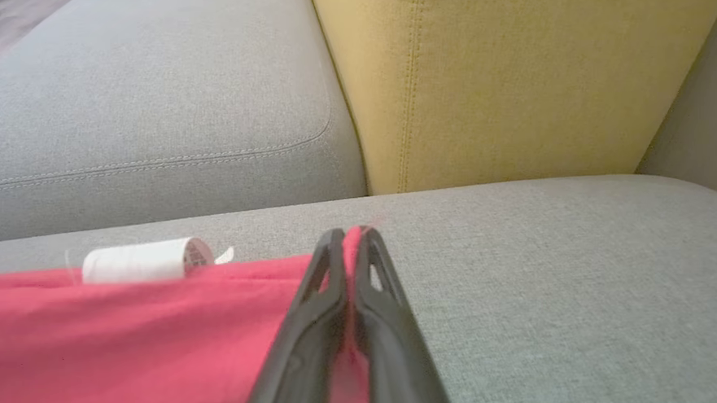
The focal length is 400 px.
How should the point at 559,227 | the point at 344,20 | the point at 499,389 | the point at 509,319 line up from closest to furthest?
1. the point at 499,389
2. the point at 509,319
3. the point at 559,227
4. the point at 344,20

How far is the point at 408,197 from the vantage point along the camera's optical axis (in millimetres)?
328

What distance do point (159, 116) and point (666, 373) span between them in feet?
1.555

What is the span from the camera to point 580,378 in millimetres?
187

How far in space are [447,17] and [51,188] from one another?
41.2 centimetres

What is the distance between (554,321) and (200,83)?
0.447m

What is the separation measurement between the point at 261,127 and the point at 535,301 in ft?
1.072

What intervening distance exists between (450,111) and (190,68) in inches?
13.41

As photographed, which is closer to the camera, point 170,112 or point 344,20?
point 170,112

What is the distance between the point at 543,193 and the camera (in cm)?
32.3

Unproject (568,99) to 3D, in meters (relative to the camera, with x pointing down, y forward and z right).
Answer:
(-0.093, 0.372, 0.191)

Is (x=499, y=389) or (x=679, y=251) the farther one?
(x=679, y=251)

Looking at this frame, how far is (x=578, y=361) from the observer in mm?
194

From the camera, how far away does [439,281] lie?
0.235m

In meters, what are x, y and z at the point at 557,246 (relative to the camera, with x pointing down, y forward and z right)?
(0.029, 0.261, 0.128)

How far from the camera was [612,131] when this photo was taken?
408 millimetres

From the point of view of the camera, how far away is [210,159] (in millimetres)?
416

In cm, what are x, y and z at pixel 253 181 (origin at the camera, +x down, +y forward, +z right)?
(-2.2, 42.6, -11.3)

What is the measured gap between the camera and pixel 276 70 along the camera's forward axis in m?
0.529

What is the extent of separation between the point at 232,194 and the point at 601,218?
337mm

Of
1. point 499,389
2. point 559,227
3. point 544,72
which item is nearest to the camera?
point 499,389

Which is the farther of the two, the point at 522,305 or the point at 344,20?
the point at 344,20

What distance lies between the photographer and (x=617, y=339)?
204 mm
